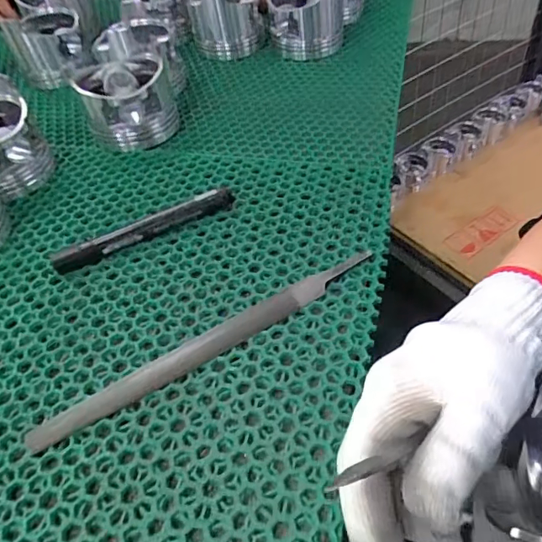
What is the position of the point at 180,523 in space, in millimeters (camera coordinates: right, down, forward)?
(-46, 130, 237)

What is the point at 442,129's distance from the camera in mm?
1111

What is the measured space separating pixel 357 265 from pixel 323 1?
337 millimetres

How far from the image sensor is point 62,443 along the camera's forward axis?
274mm

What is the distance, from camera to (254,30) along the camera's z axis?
22.14 inches

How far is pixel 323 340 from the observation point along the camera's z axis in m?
0.30

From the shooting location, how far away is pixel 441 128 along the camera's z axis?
3.636ft

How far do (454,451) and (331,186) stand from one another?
26.1 centimetres

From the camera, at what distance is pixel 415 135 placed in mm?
1080

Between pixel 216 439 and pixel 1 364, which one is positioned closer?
pixel 216 439

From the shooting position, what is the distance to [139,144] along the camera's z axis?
0.47 m

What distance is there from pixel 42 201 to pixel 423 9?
2.628 ft

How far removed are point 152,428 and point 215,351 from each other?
58 millimetres

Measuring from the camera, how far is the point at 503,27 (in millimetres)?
1064

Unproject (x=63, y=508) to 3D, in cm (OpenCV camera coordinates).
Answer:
(-10.9, 12.6, 25.0)

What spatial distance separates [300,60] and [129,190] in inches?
10.44

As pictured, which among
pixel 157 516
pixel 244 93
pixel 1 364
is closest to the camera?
pixel 157 516

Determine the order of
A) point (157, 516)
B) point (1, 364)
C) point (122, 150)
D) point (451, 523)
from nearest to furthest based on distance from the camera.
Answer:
point (451, 523), point (157, 516), point (1, 364), point (122, 150)

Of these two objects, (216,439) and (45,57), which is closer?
(216,439)

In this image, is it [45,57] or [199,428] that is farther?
[45,57]

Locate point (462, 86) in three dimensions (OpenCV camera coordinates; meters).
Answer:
(0.450, -0.430, 1.093)

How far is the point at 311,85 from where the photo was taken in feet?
1.71

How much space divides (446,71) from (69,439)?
1074mm
